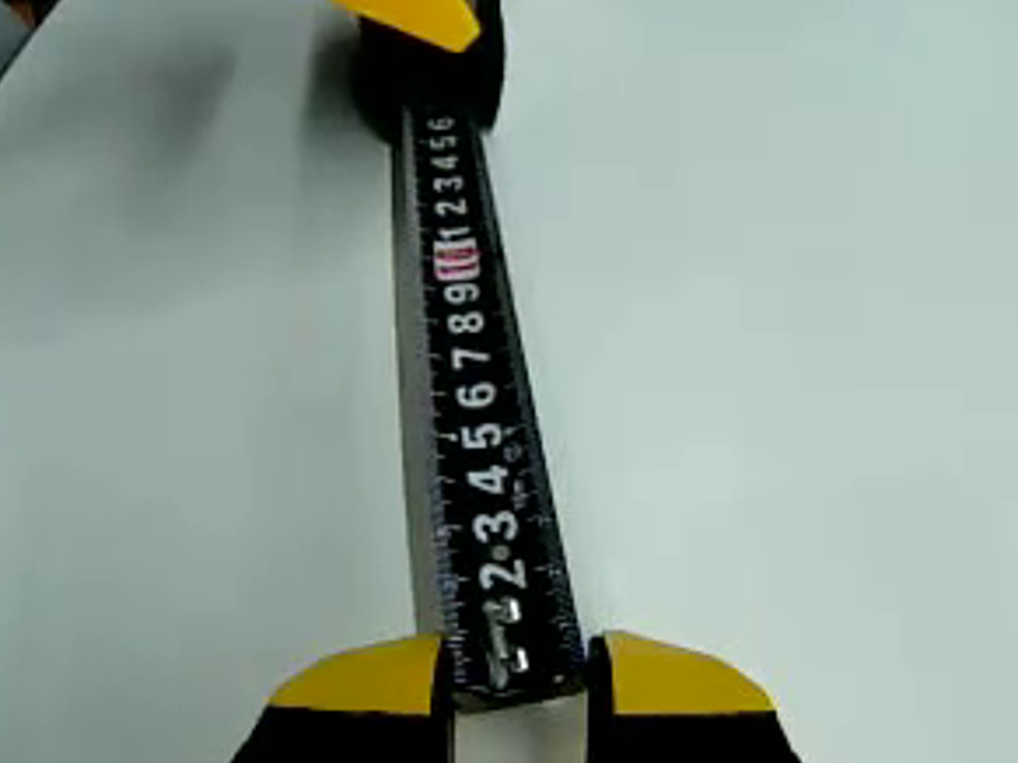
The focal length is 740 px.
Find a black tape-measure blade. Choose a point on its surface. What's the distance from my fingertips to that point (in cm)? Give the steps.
Where the fingertips would meet: pixel (545, 611), depth ≈ 12.5 cm
Black tape-measure blade: pixel (488, 491), depth ≈ 13.1 cm
Forward = object depth - fingertip depth = 13.1 - 12.5 = 0.6 cm
Right of the fingertips ≈ -1.1 cm
Down from the fingertips ≈ -2.2 cm
Straight-line distance = sqrt(forward^2 + right^2 + down^2) = sqrt(0.6^2 + (-1.1)^2 + (-2.2)^2) = 2.5 cm
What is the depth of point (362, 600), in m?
0.137
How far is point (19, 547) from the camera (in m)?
0.137
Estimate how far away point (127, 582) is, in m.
0.135
